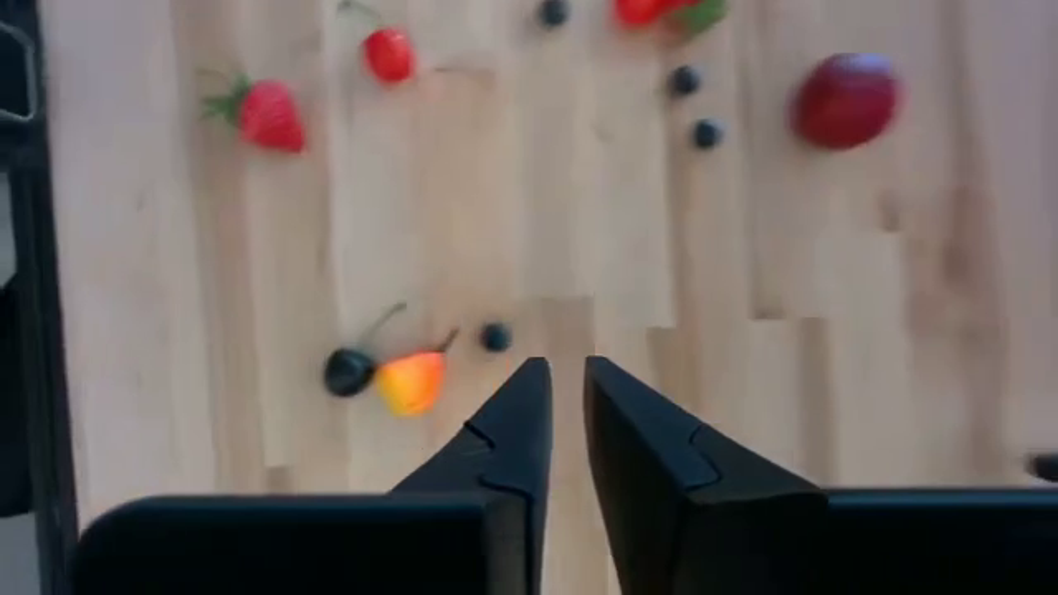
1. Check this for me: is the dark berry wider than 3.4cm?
no
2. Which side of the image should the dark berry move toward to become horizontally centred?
right
